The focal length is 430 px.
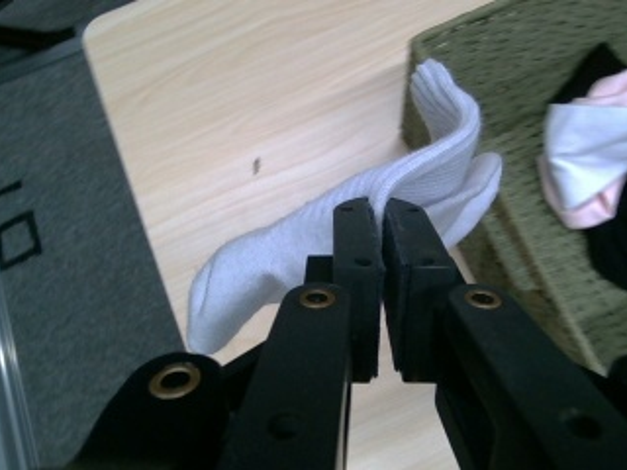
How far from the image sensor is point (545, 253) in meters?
0.33

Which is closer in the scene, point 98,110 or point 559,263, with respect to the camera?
point 559,263

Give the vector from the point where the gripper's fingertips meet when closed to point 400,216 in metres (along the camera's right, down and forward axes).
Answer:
(0.004, -0.012, -0.002)

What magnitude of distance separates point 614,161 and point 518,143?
0.247 feet

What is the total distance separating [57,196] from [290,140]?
96.8 centimetres

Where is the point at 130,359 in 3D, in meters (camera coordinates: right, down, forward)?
(-0.417, 0.285, 1.007)

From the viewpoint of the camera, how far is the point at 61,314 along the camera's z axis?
1.05m

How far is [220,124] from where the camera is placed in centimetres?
40.0

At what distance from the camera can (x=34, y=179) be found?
114.8cm

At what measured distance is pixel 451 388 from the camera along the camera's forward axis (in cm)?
8.0

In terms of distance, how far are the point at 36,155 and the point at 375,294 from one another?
4.328 feet

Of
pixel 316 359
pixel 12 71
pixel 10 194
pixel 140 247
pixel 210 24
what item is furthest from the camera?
pixel 12 71

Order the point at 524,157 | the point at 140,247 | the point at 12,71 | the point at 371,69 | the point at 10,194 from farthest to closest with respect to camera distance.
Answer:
the point at 12,71, the point at 10,194, the point at 140,247, the point at 371,69, the point at 524,157

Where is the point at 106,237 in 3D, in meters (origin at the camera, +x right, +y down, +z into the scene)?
(-0.503, 0.007, 1.082)

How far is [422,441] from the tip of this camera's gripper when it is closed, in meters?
0.26

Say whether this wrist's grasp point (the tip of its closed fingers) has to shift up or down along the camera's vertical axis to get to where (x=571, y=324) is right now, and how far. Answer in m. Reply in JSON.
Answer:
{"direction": "down", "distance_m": 0.040}

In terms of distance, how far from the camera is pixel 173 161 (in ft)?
1.30

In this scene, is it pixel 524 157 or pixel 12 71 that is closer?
pixel 524 157

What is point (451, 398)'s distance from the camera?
0.257 feet

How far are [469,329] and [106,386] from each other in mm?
1106

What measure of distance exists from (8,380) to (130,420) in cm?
122.8

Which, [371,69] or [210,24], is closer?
[371,69]

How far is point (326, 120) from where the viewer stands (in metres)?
0.39

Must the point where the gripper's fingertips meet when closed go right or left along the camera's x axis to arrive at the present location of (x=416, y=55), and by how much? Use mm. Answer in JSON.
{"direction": "right", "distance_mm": 47}

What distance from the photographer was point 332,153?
0.38m

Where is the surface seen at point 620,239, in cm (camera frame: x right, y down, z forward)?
(24.1, 0.4, 31.4)

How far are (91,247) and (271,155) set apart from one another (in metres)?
0.86
